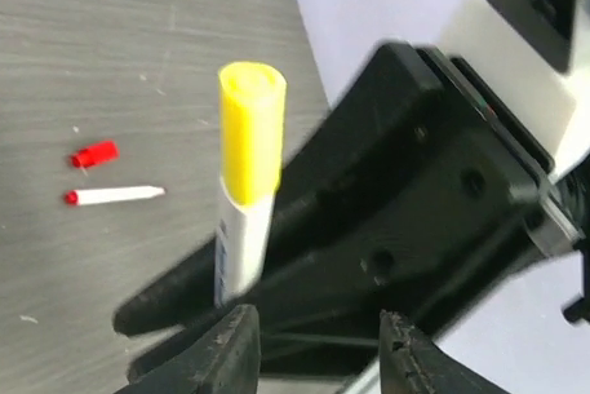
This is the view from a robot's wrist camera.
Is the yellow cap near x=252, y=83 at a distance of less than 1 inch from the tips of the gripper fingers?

No

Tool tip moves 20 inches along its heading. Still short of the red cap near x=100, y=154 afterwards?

No

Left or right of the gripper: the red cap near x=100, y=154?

left

